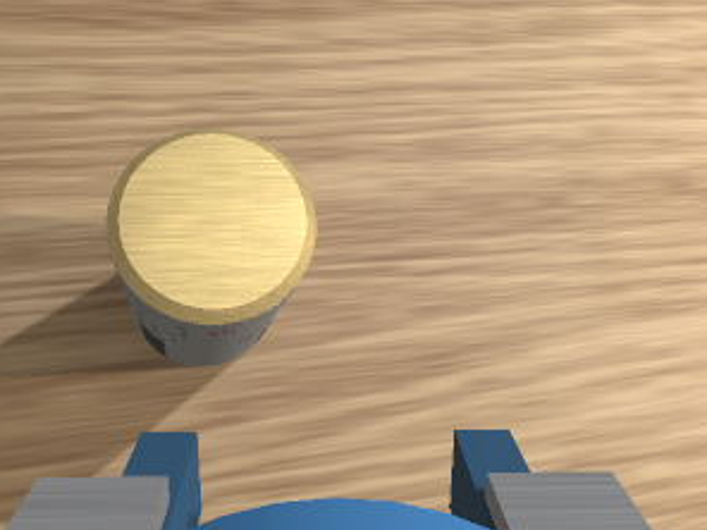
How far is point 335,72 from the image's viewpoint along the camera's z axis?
36.9 cm

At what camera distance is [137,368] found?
303mm

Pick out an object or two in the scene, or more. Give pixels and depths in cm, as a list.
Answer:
- can (208, 242): 20.2 cm

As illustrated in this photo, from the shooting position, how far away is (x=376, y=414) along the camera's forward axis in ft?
1.064

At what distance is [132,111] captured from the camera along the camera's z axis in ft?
1.095

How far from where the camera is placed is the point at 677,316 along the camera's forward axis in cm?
38.1

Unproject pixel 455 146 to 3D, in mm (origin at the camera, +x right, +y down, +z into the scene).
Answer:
(58, -68, 375)

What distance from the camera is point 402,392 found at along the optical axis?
1.084 ft

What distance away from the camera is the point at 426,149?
0.370 metres

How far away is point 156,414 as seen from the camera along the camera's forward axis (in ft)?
0.984

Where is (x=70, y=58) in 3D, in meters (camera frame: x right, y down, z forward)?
(-0.148, -0.108, 0.333)
